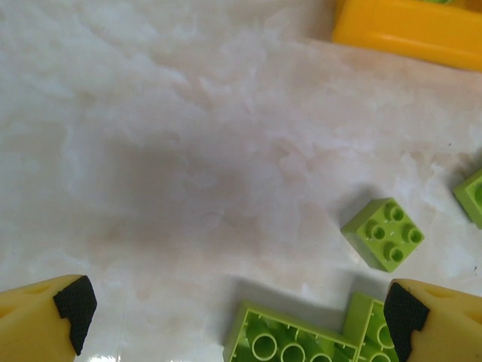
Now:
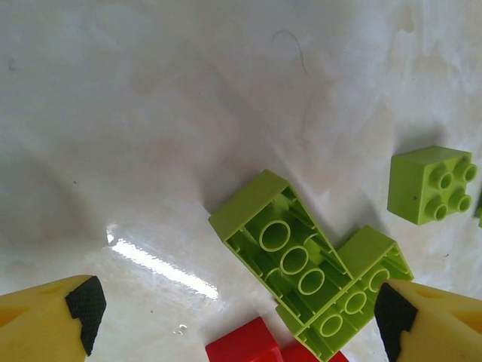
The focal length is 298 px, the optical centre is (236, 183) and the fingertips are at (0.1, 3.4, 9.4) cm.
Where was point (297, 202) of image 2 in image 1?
[264, 316]
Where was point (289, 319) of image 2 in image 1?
out of view
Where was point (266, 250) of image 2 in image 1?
[262, 359]
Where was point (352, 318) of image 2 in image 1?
out of view
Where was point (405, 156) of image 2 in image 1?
[351, 223]
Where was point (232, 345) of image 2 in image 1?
out of view
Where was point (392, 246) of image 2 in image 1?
[373, 304]
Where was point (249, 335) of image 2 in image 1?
out of view
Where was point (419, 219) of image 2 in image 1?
[387, 267]
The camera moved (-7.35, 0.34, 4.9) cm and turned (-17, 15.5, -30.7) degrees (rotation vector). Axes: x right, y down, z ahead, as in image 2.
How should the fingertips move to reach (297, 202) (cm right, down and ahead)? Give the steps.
In image 1: (264, 316)
Lens distortion: small
Without the rotation = (264, 316) rotated by (17, -15.5, 30.7) degrees = (140, 201)
Parallax in x = 140 - 297 = -157 px
Pixels from centre = 140 - 236 = -96 px
Depth = (focal length · move right - pixels from centre · move ahead) / parallax = (298 · (-7.35) - (-96) · 4.9) / (-157) = (-2190.3 - (-470.4)) / (-157) = -1719.9 / (-157) = 11.0 cm
Right of the camera = (x - centre x) · depth / focal length = (297 - 236) · 11.0 / 298 = 2.3 cm
Down from the camera = (y - centre y) · depth / focal length = (202 - 183) · 11.0 / 298 = 0.7 cm
From the fingertips = (right, down, depth) - fingertips = (2.3, 0.7, 11.0) - (0.1, 3.4, 9.4) = (2.2, -2.7, 1.6) cm
Between the fingers? no
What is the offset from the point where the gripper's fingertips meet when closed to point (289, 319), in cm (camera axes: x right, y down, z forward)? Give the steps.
In image 1: out of view, so can't triangulate
Depth by eye ≈ 13.8 cm
Right of the camera = (x - centre x) · depth / focal length = (289 - 236) · 13.8 / 298 = 2.5 cm
Down from the camera = (y - centre y) · depth / focal length = (319 - 183) · 13.8 / 298 = 6.3 cm
From the fingertips = (right, down, depth) - fingertips = (2.5, 6.3, 13.8) - (0.1, 3.4, 9.4) = (2.4, 2.9, 4.4) cm
Between the fingers? no
